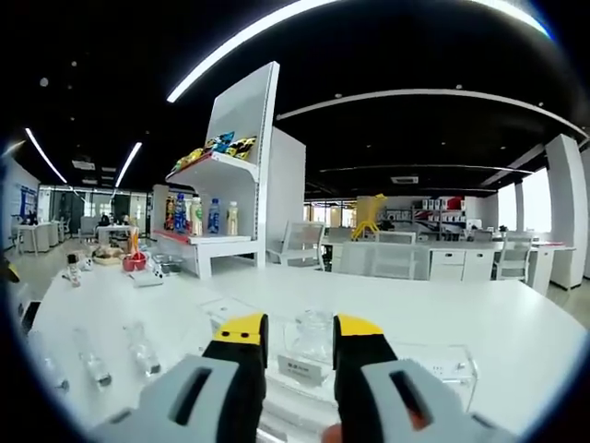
[request] What's the additional depth of pixel (346,167) compared with the white display shelf at pixel (215,182)? No need to be exact.
[reply] Around 3862 millimetres deeper.
[request] Looking at this photo, what's the depth of pixel (175,180)? No need to be exact.
[reply] Roughly 1088 millimetres.
[request] how far away is the white display shelf at pixel (215,182) from pixel (426,205)
No need to be exact.
[reply] Roughly 6630 millimetres.
[request] Give the depth of pixel (270,72) relative to the camera. No need to be exact.
[reply] The camera is 993 millimetres from pixel (270,72).
